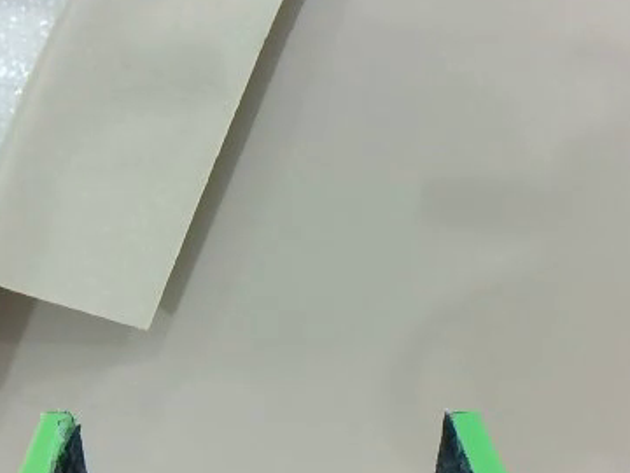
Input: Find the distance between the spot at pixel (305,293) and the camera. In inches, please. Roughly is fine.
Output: I'd estimate 17 in.
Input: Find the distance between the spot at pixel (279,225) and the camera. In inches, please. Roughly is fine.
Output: I'd estimate 17 in.
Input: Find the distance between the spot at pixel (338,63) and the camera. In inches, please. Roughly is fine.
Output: I'd estimate 17 in.
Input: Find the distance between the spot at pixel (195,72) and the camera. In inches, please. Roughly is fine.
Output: I'd estimate 15 in.
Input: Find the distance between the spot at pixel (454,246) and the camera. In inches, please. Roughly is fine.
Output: I'd estimate 17 in.
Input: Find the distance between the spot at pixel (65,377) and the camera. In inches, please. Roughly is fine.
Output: I'd estimate 17 in.
